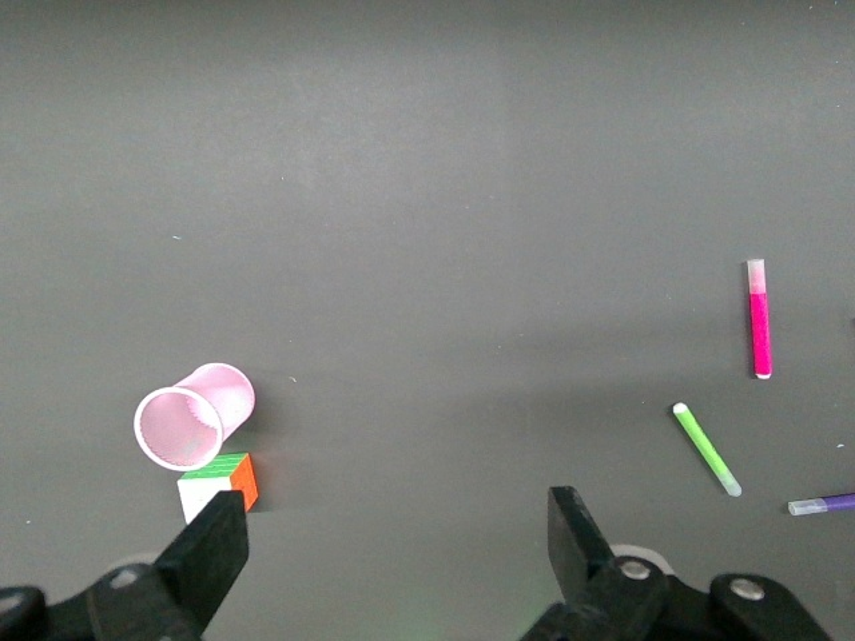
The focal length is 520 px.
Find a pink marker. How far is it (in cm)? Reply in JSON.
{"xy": [762, 318], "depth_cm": 55.0}
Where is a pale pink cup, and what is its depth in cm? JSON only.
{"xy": [193, 415], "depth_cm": 57.5}
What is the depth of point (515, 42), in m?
0.510
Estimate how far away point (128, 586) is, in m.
0.103
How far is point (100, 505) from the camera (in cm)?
64.4
